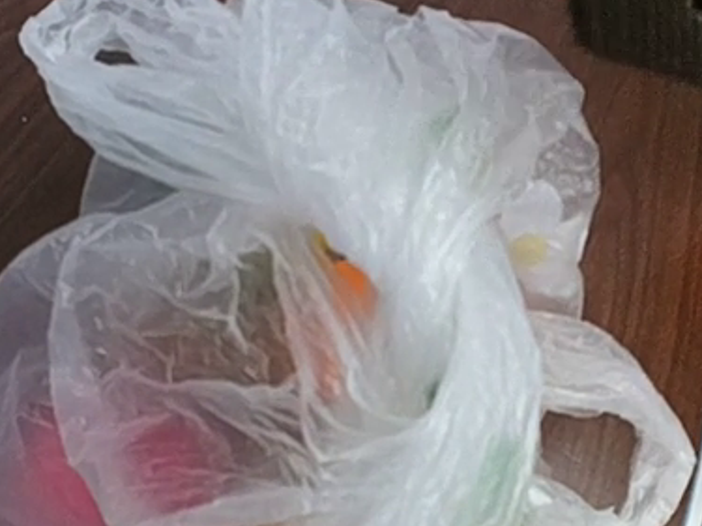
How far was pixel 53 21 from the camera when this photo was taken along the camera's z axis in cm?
14.2

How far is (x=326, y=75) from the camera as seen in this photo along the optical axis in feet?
0.388

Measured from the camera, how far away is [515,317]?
106mm

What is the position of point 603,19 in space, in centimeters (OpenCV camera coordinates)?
(3.1, -3.0, 6.9)

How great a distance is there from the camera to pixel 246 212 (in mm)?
125

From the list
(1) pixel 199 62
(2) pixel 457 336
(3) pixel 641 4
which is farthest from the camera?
(1) pixel 199 62

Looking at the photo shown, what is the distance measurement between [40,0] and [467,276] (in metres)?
0.388

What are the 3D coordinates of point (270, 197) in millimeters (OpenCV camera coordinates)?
(-15, -13, 120)

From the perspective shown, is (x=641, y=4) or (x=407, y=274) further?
(x=407, y=274)

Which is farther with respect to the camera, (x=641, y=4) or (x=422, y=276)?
(x=422, y=276)

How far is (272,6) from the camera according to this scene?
12.4 cm

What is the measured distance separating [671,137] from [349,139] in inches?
14.44

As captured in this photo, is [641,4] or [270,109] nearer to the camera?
[641,4]

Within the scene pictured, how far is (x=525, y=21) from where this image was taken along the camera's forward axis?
0.429 metres

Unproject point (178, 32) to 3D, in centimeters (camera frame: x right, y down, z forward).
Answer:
(-3.8, -5.3, 13.4)

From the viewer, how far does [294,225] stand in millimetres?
117

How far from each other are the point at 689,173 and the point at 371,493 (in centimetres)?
38.0

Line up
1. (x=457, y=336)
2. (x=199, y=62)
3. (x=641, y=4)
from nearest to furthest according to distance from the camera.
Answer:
1. (x=641, y=4)
2. (x=457, y=336)
3. (x=199, y=62)

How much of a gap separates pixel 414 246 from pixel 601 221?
0.895 ft

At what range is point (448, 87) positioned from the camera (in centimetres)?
12.2

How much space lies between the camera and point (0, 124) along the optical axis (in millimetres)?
309

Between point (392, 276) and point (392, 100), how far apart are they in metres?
0.036
